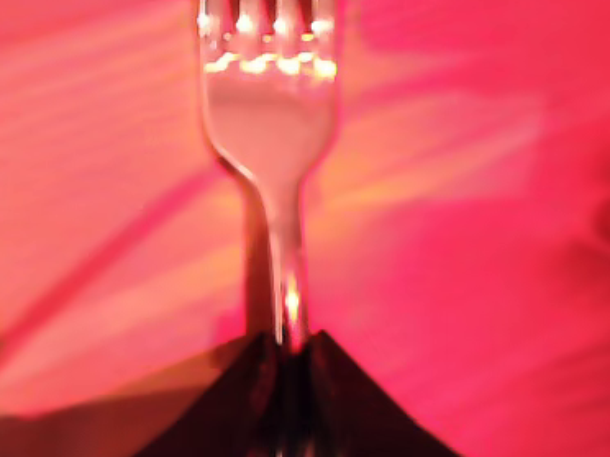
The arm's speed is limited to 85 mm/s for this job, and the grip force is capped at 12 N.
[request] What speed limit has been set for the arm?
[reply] The arm's speed limit is 85 mm/s.
[request] Camera-to-point at (48, 415) range?
[reply] 13.1 cm
[request] How far away does the point at (15, 187) sit from the point where this was shot?
[reply] 13.1 cm
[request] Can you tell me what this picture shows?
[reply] A metal fork lies on a pink and orange lit surface, with the dark tips of a gripper at its handle.
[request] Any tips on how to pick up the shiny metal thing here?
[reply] Hold the handle, avoid the tines
